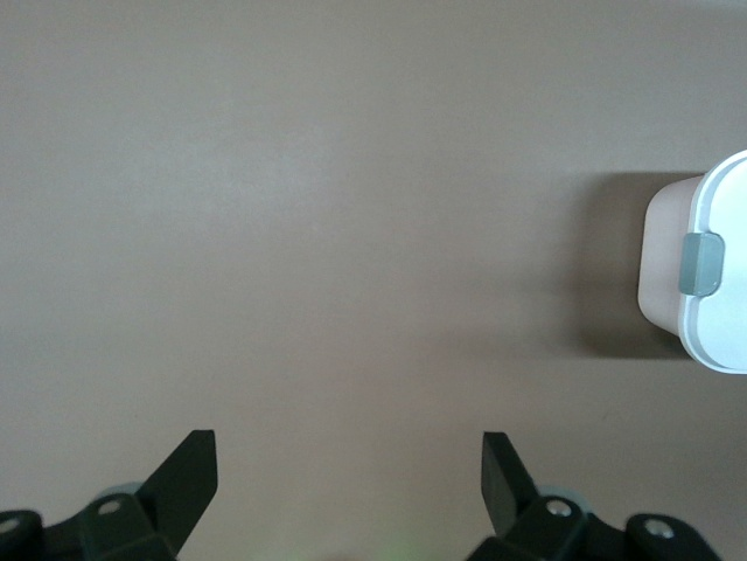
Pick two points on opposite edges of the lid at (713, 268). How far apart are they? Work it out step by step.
Physical size ≈ 21.1 cm
Endpoints: (713, 170), (713, 368)
Size in the image = 368 − 170 = 198 px
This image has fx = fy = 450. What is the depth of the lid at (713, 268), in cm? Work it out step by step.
Distance = focal length × physical size / size in the image = 450 × 21.1 / 198 = 48.0 cm
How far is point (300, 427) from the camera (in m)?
0.660
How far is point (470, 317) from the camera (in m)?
0.635
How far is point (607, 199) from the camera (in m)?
0.609
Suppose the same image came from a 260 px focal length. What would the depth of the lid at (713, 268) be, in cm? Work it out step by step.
Distance = focal length × physical size / size in the image = 260 × 21.1 / 198 = 27.7 cm
